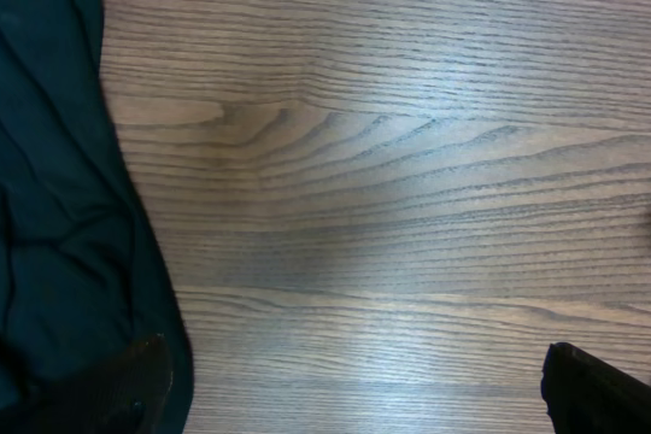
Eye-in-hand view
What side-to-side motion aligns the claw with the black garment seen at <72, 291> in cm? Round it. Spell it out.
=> Left by nineteen centimetres
